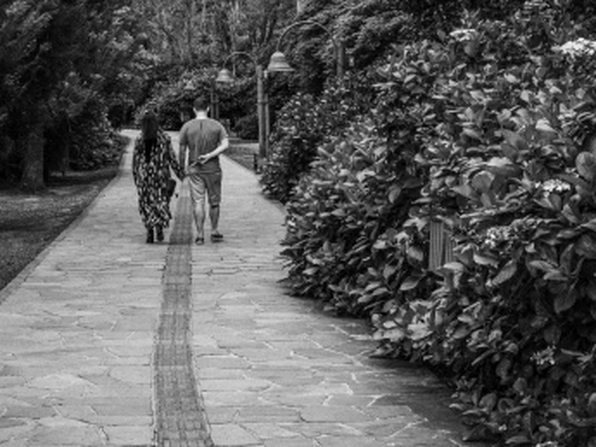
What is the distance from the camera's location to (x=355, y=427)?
7407mm

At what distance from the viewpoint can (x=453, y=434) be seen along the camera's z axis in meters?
7.31

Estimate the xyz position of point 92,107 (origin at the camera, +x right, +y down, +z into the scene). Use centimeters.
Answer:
(-442, -248, 2829)

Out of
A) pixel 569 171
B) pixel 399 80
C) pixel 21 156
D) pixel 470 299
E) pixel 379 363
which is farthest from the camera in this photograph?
pixel 21 156

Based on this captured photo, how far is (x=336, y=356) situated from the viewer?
376 inches

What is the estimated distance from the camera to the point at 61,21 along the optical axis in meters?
20.7

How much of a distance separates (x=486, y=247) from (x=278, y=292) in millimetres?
5898

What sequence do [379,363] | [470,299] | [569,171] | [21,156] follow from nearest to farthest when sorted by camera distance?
[569,171] < [470,299] < [379,363] < [21,156]

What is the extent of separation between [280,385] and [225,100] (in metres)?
49.3

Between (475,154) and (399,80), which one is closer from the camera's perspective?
(475,154)

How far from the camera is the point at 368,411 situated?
7797 mm

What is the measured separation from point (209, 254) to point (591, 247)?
10444mm

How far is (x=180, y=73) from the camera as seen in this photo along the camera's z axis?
2448 inches

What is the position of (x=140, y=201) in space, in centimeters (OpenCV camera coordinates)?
(-215, -30, 1808)

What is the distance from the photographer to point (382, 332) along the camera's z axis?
31.2 ft

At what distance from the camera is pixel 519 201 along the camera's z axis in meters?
6.92

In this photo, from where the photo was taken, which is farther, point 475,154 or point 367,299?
point 367,299

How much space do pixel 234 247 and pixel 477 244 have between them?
9976mm

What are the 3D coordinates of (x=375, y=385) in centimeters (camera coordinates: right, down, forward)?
(49, 102, 855)

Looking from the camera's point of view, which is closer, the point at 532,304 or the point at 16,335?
the point at 532,304

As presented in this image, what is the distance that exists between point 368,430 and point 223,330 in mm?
3418

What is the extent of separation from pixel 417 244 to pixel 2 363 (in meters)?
3.09

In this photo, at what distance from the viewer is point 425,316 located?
28.6ft
